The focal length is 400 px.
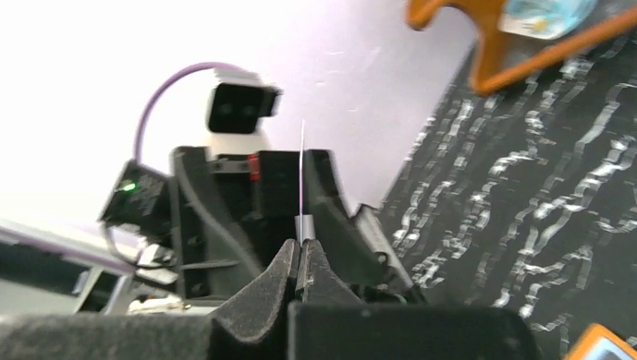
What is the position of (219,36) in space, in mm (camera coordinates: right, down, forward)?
(-170, -246, 700)

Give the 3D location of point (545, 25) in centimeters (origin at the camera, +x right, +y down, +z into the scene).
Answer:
(29.6, -20.1, 52.5)

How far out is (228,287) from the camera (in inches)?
9.32

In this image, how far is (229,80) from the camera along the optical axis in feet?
0.919

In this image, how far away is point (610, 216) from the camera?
0.363 metres

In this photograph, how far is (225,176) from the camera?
27.7 cm

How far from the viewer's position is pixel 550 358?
357mm

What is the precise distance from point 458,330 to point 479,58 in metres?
0.643

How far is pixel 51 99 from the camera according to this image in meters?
0.681

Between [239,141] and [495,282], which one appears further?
[495,282]

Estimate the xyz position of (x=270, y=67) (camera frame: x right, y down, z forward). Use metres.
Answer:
(-0.086, -0.200, 0.728)

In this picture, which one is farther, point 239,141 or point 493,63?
point 493,63

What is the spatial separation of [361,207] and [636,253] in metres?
0.567

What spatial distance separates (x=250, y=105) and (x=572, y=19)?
0.429 m

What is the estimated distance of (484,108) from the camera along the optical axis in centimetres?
60.8

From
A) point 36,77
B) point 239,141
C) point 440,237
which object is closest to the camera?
point 239,141

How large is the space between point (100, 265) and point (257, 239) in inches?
23.78

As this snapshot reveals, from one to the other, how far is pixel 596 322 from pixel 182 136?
0.657 m

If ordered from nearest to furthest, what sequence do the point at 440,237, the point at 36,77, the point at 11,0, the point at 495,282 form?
the point at 495,282
the point at 440,237
the point at 11,0
the point at 36,77

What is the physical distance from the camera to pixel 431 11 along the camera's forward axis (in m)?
0.538

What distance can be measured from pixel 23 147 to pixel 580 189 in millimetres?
840

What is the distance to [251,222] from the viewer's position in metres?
0.277

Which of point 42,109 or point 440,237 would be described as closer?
point 440,237
